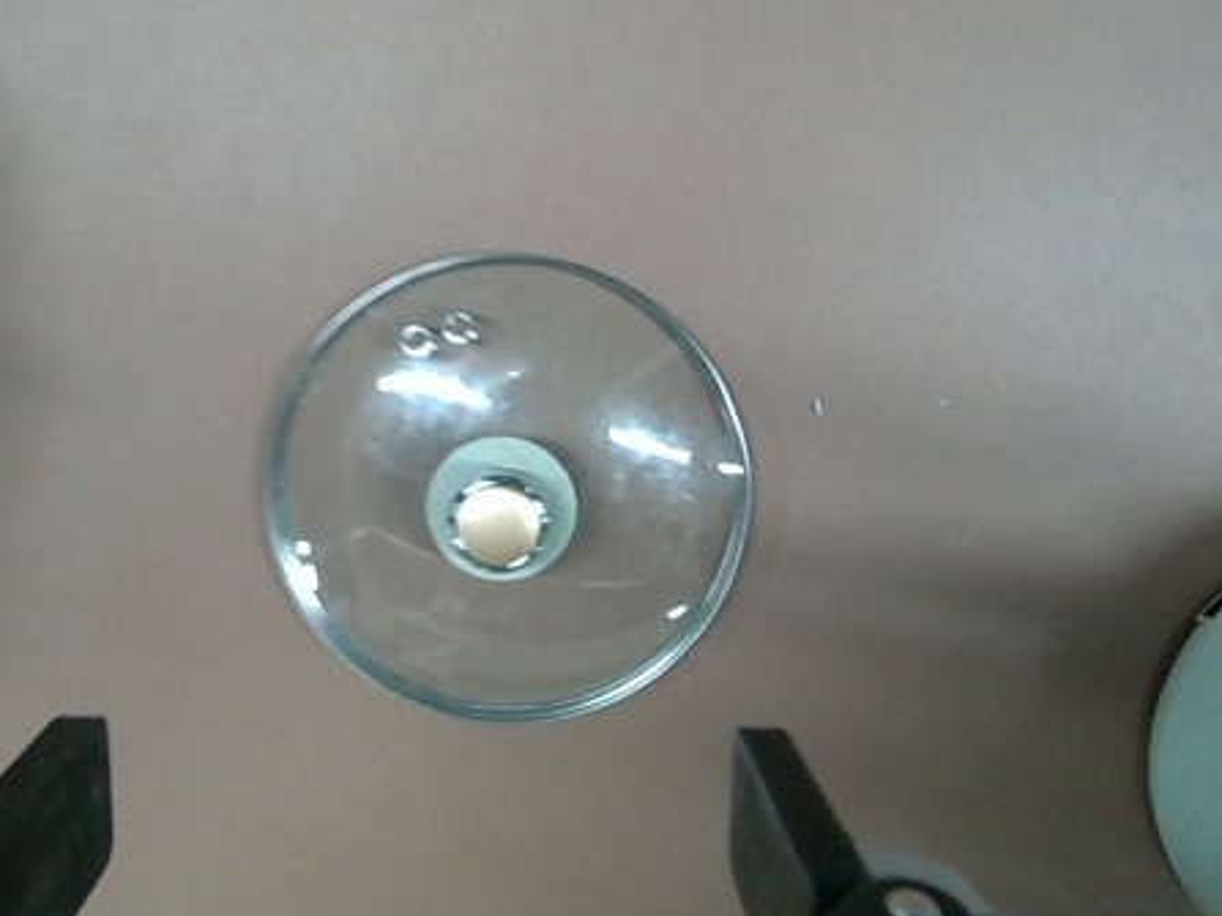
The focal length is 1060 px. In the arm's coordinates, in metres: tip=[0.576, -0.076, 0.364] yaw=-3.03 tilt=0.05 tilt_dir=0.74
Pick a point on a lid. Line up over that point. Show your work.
Lid: pixel (630, 564)
Spot straight below the gripper: (500, 420)
Gap right in the image ~ 0.064 m
Gap up in the image ~ -0.075 m
Image right, in the arm's axes = (cos(yaw), sin(yaw)) = (cos(-3.03), sin(-3.03)) = (-0.994, -0.111)
Image up, in the arm's axes = (-sin(yaw), cos(yaw)) = (0.111, -0.994)
Move = gap right * image right + gap up * image up = 0.064 * (-0.994, -0.111) + (-0.075) * (0.111, -0.994) = (-0.072, 0.067) m
New position = tip + move = (0.576, -0.076) + (-0.072, 0.067) = (0.504, -0.009) m
Length of the move = sqrt((-0.072)**2 + 0.067**2) = 0.098 m
Lined up before moving (within 0.02 m)? 0.098 >= 0.02, so no
